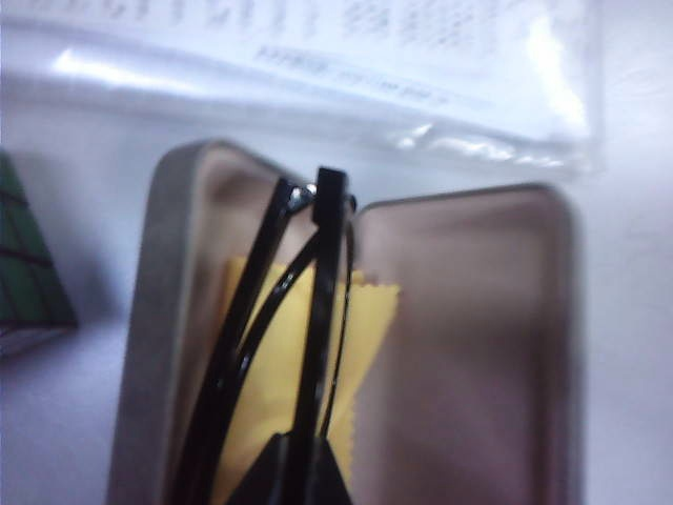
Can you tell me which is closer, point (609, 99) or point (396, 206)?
point (396, 206)

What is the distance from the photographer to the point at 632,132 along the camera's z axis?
183mm

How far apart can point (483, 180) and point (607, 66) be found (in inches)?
2.77

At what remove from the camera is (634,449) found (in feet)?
0.55

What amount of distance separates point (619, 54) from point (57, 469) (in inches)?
9.41

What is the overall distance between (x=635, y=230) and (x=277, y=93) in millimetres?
139

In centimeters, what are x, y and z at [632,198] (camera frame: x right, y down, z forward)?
(10.7, -2.1, 18.0)

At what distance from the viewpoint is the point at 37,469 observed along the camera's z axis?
0.14m

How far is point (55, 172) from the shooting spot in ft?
0.47

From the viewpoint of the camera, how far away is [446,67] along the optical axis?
165 mm

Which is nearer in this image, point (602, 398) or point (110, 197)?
point (110, 197)

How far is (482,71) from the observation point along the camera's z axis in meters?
0.17

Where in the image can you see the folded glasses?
(319,326)

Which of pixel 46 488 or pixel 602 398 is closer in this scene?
pixel 46 488

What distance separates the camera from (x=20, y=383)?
0.448ft

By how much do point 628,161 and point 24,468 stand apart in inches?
8.82

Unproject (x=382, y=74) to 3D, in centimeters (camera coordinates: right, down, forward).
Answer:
(1.2, -6.0, 16.1)

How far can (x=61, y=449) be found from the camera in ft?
0.45
